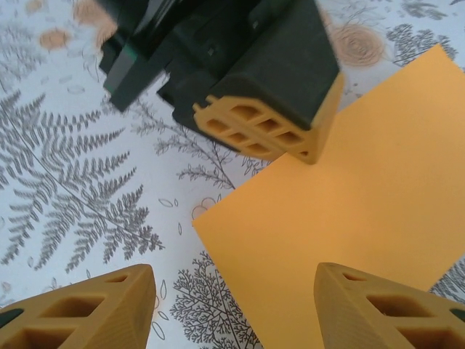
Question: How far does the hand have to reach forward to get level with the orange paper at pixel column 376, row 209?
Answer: 51 millimetres

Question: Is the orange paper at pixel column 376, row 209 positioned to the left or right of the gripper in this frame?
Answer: Right

